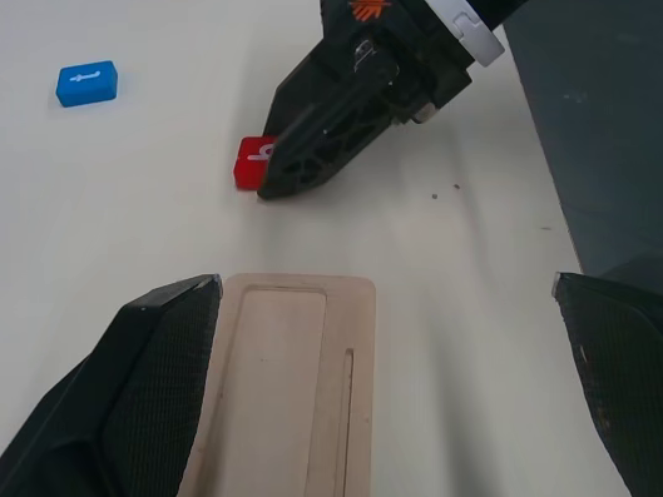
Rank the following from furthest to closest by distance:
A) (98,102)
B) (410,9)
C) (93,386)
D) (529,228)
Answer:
(98,102)
(529,228)
(410,9)
(93,386)

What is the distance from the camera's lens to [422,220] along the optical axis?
23.5cm

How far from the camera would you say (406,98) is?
19.6cm

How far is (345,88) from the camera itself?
195mm

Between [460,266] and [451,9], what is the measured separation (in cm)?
10.4

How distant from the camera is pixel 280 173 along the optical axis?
0.222 meters

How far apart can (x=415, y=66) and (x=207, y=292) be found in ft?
0.437

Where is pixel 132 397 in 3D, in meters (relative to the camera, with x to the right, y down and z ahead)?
(-0.026, 0.019, 0.064)

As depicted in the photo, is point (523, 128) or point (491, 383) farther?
point (523, 128)

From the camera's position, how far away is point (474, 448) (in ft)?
0.543

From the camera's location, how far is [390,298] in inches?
8.14

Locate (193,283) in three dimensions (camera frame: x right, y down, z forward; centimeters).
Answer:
(-2.6, 0.7, 9.4)

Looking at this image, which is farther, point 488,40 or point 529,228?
point 529,228

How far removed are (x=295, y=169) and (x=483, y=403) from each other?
123 millimetres

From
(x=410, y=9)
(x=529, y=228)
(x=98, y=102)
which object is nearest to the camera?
(x=410, y=9)

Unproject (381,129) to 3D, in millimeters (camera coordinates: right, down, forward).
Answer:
(21, -50, 206)

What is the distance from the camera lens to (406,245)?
0.225m

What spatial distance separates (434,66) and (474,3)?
0.085ft

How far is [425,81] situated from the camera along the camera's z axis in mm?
192

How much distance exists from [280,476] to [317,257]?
93 mm

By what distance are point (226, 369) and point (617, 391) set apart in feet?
0.465

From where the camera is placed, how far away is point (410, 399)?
6.98 inches

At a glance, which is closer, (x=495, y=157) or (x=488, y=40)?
(x=488, y=40)
